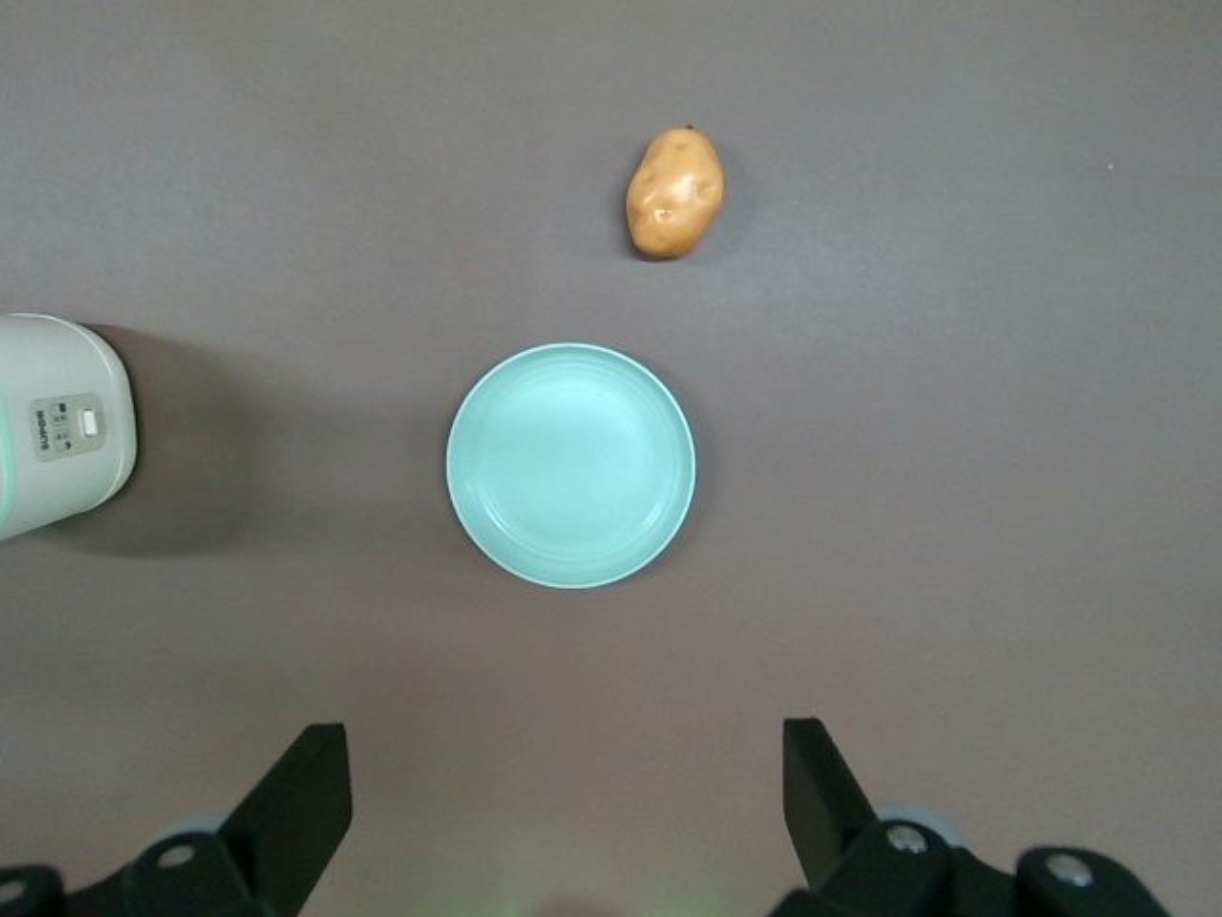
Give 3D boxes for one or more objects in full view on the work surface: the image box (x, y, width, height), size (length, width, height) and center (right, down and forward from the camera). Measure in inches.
1. turquoise plate: [447, 344, 248, 244]; [7.6, 7.5, 0.8]; [-1.2, 0.3, 23.4] in

